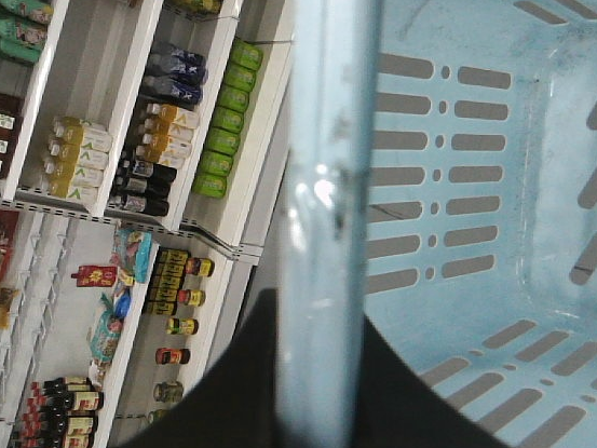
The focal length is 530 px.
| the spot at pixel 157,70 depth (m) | 1.985 |
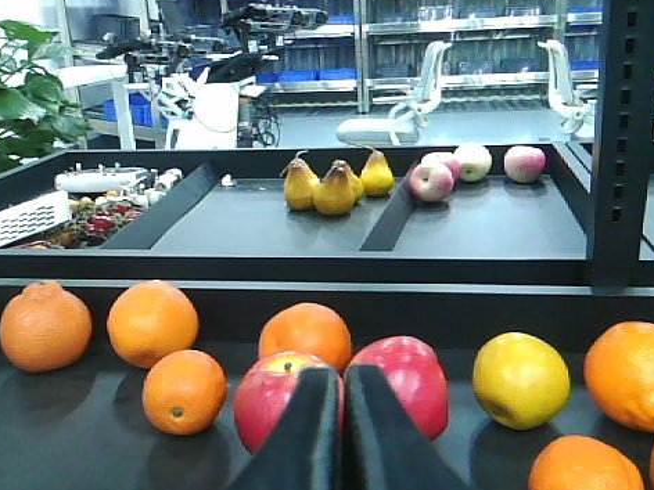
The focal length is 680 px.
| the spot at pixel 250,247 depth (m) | 1.124 |
